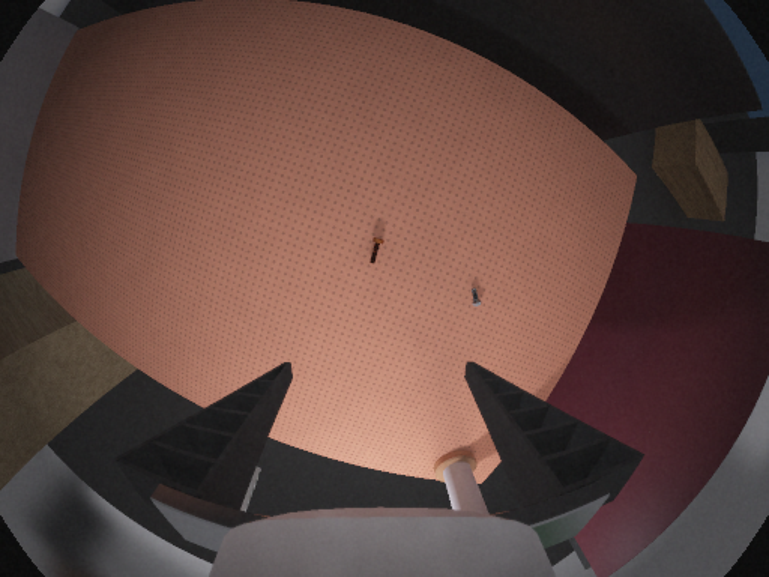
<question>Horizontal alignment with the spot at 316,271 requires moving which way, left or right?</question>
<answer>left</answer>
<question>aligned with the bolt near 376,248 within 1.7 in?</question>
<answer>yes</answer>
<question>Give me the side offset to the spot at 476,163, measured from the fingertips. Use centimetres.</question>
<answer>right 14.3 cm</answer>
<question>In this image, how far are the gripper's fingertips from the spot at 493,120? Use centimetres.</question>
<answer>40.3 cm</answer>
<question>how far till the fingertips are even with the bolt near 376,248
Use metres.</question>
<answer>0.264 m</answer>
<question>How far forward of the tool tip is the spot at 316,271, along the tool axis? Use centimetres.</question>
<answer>27.3 cm</answer>
